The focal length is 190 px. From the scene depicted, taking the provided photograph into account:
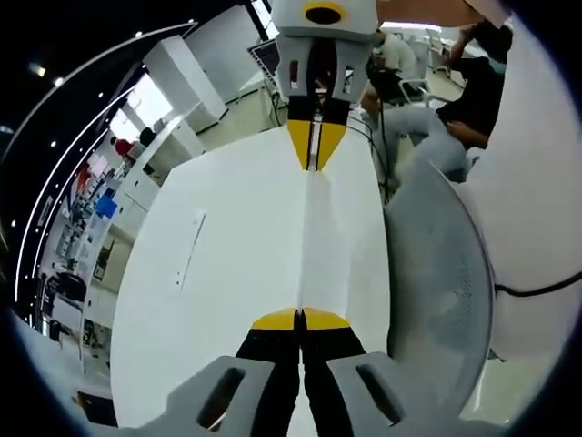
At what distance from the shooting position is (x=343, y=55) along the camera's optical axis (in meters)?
0.116

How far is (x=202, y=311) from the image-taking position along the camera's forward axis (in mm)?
429

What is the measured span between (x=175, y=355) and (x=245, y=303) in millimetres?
317

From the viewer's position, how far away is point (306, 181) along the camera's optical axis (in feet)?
1.788

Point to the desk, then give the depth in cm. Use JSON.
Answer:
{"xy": [218, 273], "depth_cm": 47.8}

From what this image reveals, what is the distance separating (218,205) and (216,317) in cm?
38.2

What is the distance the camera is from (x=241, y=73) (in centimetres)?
347.6

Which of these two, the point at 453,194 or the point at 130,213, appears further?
the point at 130,213

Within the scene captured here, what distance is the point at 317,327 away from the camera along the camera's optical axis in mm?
84

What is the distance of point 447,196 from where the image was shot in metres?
0.232

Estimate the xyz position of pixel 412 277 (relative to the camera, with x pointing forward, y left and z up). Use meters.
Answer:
(0.293, -0.211, -0.106)

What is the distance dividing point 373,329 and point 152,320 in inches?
27.33

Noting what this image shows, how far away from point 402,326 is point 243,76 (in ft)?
16.622

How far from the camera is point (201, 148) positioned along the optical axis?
2.837m

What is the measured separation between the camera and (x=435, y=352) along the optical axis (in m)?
0.181

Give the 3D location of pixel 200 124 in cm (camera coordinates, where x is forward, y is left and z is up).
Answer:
(350.2, 211.3, 207.9)

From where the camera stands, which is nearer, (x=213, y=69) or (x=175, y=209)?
(x=175, y=209)

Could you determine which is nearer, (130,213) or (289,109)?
(289,109)
